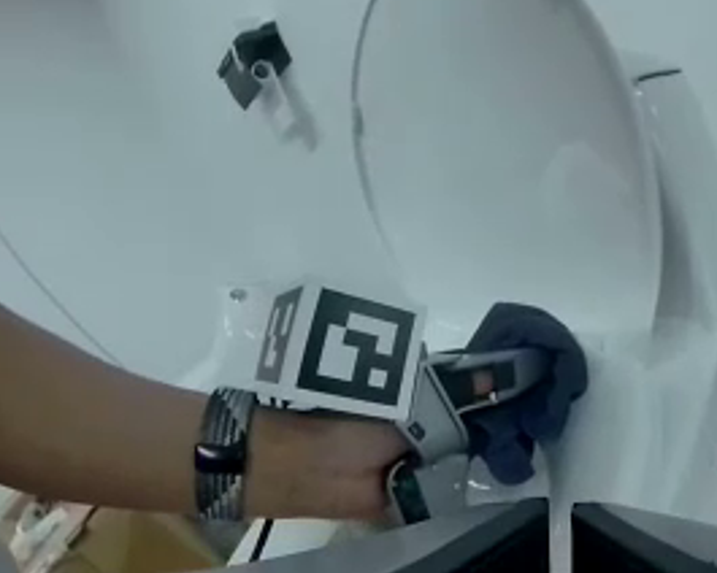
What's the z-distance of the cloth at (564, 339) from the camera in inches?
10.0
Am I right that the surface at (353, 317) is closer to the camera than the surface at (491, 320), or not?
Yep
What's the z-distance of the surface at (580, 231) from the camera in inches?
12.5
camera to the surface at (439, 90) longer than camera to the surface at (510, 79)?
Yep
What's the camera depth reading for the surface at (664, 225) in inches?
10.0
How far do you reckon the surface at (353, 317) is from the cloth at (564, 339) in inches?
5.7
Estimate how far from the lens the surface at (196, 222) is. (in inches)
74.1
